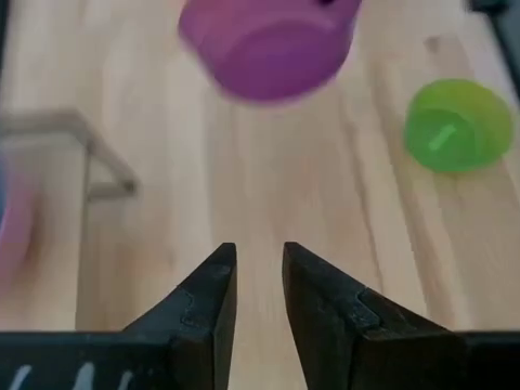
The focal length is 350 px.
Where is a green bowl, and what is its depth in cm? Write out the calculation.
Position in the image: (459, 126)
Edge pixels: (459, 79), (459, 171)
Apparent span = 171 - 79 = 92 px
Real span ≈ 11.3 cm
Depth = focal length × real span / apparent span = 350 × 11.3 / 92 = 43.0 cm
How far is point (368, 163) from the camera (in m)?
0.45
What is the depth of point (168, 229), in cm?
43.5
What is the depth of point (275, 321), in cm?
39.4
